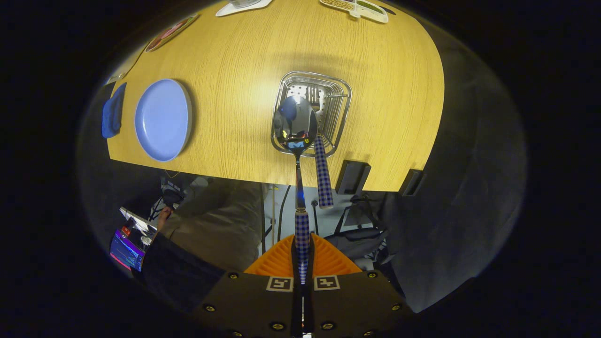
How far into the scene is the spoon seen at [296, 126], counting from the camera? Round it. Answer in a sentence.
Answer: The camera sees the spoon seen at [296, 126] at a depth of 0.15 metres.
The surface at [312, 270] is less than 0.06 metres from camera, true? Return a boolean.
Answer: False
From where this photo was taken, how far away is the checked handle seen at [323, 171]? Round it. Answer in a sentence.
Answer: Looking through the camera, the checked handle seen at [323, 171] is about 0.16 metres away.
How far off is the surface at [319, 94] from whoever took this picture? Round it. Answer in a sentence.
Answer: The surface at [319, 94] is at a depth of 0.21 metres.
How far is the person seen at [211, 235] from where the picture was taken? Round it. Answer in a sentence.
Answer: In this image, the depth of the person seen at [211, 235] is roughly 0.29 metres.
